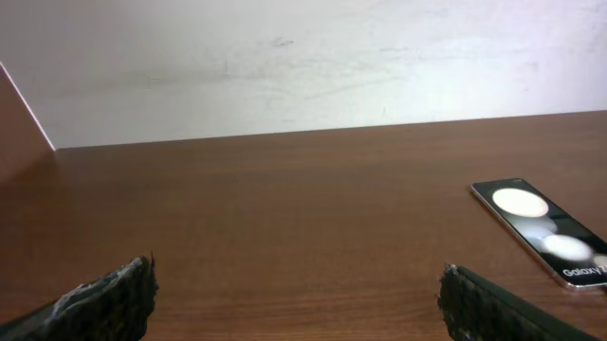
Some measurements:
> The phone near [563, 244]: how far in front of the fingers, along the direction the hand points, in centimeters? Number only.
17.3
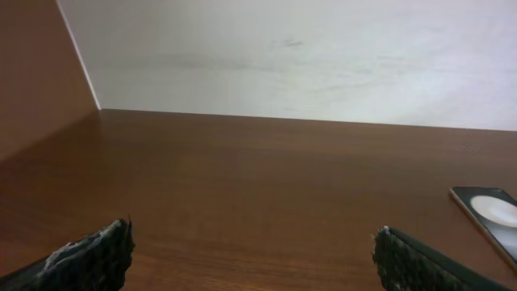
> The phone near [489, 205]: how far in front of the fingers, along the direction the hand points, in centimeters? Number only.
20.7
